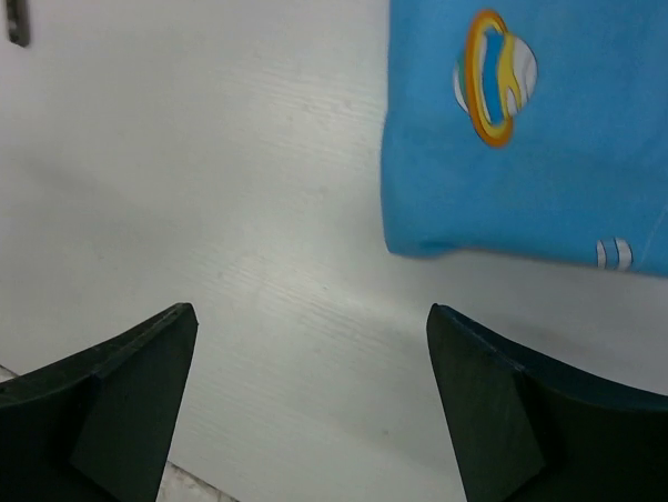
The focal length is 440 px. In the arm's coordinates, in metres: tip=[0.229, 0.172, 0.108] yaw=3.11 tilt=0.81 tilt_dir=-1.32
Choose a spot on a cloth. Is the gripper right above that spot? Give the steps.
Cloth: pixel (526, 141)
Spot straight below the gripper: (365, 273)
Offset right in the image ≈ 0.080 m
Offset up in the image ≈ 0.067 m
Image right, in the arm's axes = (cos(yaw), sin(yaw)) = (cos(3.11), sin(3.11)) = (-1.000, 0.032)
Image up, in the arm's axes = (-sin(yaw), cos(yaw)) = (-0.032, -1.000)
Move = offset right * image right + offset up * image up = 0.080 * (-1.000, 0.032) + 0.067 * (-0.032, -1.000) = (-0.082, -0.064) m
Target = tip + move = (0.229, 0.172) + (-0.082, -0.064) = (0.147, 0.108) m
Distance to move = sqrt((-0.082)^2 + (-0.064)^2) = 0.104 m
Lined up (within 0.02 m)? 0.104 >= 0.02, so no
